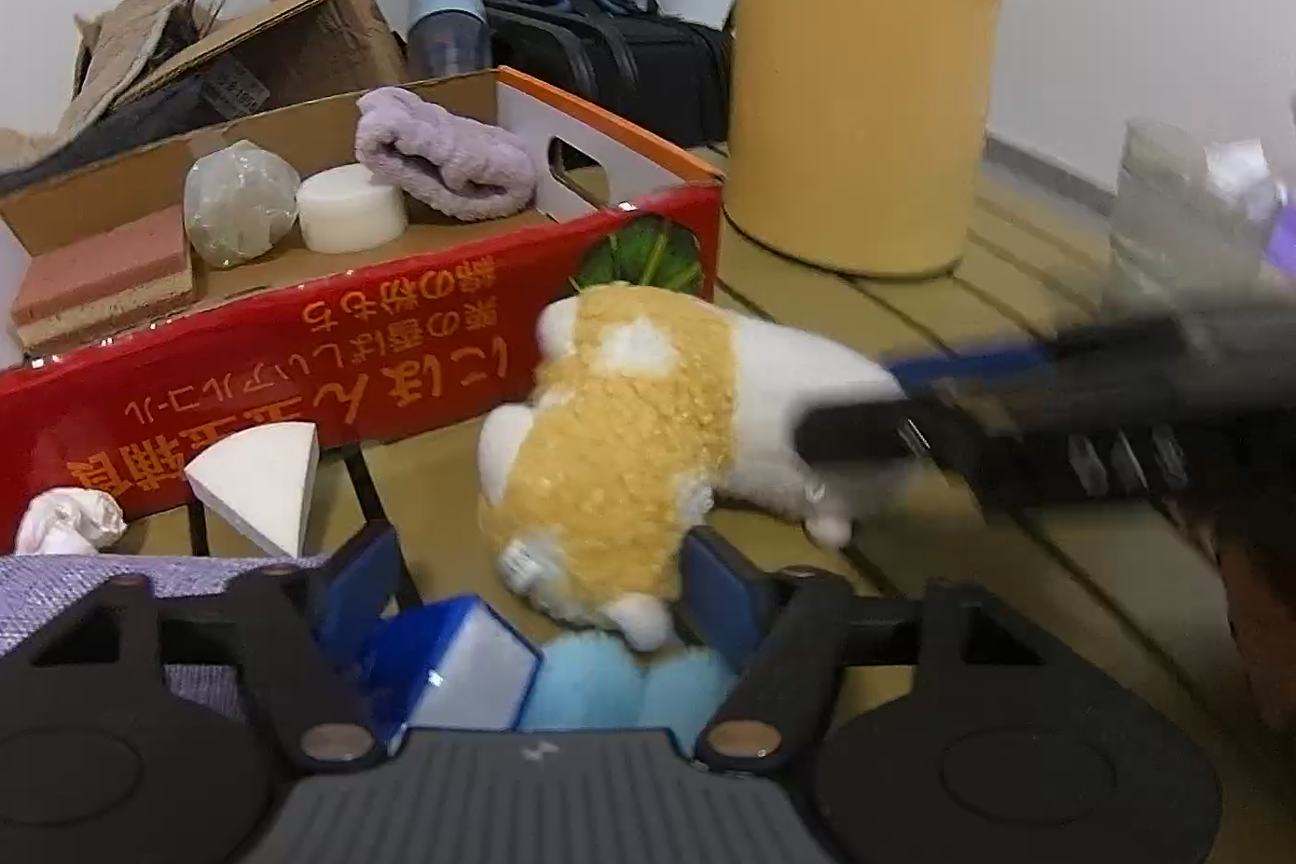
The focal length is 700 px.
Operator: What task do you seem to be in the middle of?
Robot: Handling a plush toy
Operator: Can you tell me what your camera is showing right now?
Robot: A yellow-and-white plush toy is on a slatted surface in front of my gripper, with a second dark gripper-like tool at the right and a red box holding several items behind it.
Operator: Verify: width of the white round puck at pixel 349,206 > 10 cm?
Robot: no
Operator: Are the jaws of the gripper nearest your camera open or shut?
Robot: Open
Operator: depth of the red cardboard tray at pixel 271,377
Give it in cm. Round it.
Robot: 20 cm
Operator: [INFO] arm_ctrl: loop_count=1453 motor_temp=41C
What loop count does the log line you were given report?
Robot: The log line reports a loop count of 1453.
